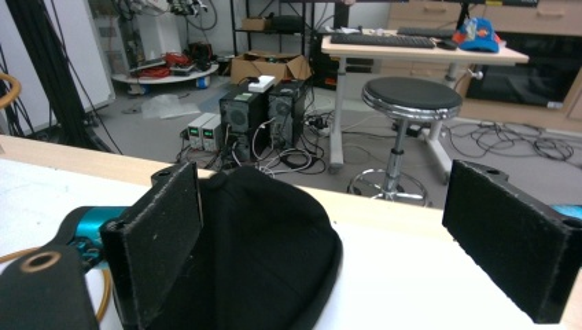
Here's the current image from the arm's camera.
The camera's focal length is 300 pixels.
I'd like the distance from the camera to the spot at (283, 48).
3.09 m

Depth estimate for the spot at (190, 281), please.
0.20 m

Distance, the spot at (190, 281) to the spot at (375, 17)?
2.87 m

Which of these is closer to the viewer: the spot at (176, 231) or the spot at (235, 85)?
The spot at (176, 231)

What distance separates the spot at (214, 283) from the camera?
0.19 m

Is the spot at (375, 17) nearer than 4.8 m to the camera or not? True or false?
True

